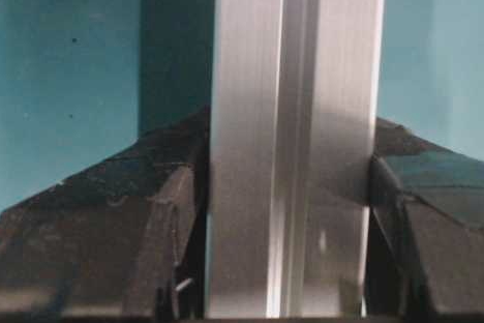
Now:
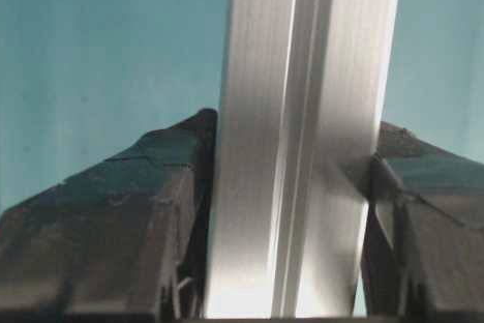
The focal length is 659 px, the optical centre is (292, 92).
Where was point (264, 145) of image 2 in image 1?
moved
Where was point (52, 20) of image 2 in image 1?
out of view
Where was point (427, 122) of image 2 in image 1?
out of view
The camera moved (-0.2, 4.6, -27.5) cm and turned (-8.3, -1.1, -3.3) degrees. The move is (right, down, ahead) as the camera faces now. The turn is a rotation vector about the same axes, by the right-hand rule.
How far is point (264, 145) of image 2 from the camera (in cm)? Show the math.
In image 1: it moved, so can't triangulate
Estimated depth: about 12.2 cm
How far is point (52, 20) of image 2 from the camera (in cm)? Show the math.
In image 1: out of view, so can't triangulate
Estimated depth: about 45.1 cm
